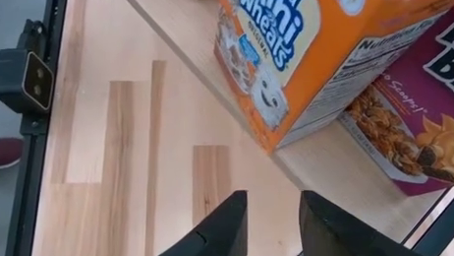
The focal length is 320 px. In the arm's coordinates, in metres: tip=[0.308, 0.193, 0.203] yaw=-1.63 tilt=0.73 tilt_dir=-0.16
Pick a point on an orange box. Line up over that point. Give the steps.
Orange box: at (320, 39)
Where the gripper would land: (238, 250)
Offset right in the image ≈ 0.011 m
Offset up in the image ≈ 0.049 m
Image right, in the arm's axes = (cos(yaw), sin(yaw)) = (cos(-1.63), sin(-1.63)) = (-0.059, -0.998)
Image up, in the arm's axes = (-sin(yaw), cos(yaw)) = (0.998, -0.059)
Move = offset right × image right + offset up × image up = 0.011 × (-0.059, -0.998) + 0.049 × (0.998, -0.059) = (0.048, -0.014) m
Goal = tip + move = (0.308, 0.193) + (0.048, -0.014) = (0.356, 0.179) m
Distance to move = √(0.048² + (-0.014)²) = 0.050 m
Lined up before the move (within 0.02 m)? 0.050 ≥ 0.02, so no
